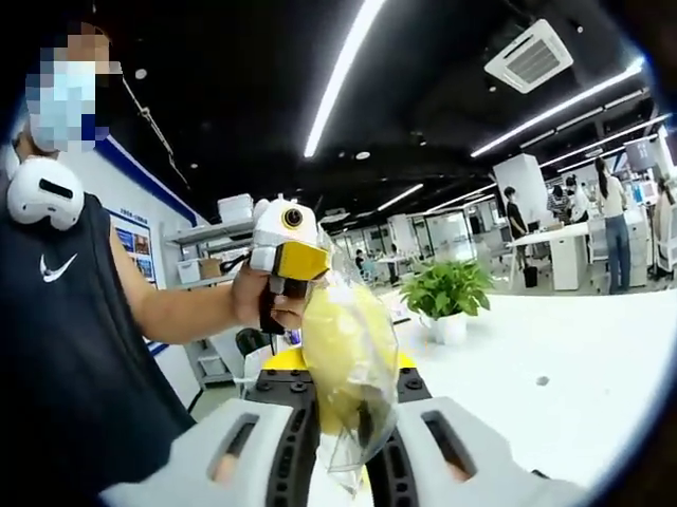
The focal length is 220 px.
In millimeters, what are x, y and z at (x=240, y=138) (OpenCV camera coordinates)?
(-1199, -1339, 2265)

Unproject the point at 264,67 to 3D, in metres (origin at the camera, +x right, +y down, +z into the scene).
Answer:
(-0.631, -1.538, 1.326)

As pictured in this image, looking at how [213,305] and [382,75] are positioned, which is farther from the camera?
[382,75]

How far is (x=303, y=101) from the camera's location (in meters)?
1.91

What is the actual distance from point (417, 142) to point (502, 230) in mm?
2926

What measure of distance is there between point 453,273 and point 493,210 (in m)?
5.30

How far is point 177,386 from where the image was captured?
142.0cm

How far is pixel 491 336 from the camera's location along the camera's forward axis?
641mm

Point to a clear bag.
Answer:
(349, 354)

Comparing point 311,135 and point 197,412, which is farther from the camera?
point 311,135

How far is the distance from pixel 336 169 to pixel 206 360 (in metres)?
3.50

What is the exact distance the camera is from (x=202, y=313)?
0.908 feet

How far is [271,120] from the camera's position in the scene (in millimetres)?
2101

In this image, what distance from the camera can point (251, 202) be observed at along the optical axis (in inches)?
101.44

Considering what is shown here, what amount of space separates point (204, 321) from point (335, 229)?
581.8cm

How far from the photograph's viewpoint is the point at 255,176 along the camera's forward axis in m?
3.30

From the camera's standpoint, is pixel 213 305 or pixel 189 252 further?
pixel 189 252

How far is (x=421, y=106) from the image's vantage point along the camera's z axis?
85.74 inches

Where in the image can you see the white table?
[570,359]
